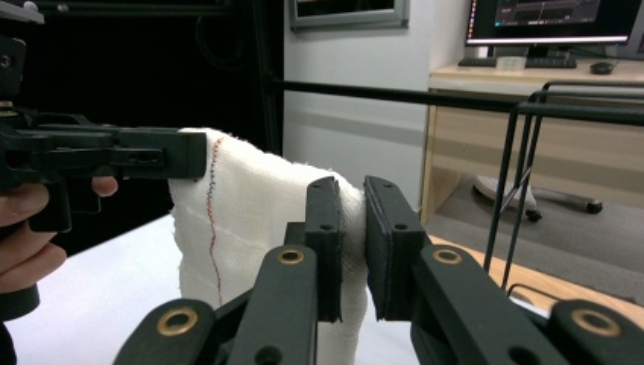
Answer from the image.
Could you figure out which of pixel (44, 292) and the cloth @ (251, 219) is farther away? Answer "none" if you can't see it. Pixel (44, 292).
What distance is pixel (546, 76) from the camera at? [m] Approximately 1.15 m.
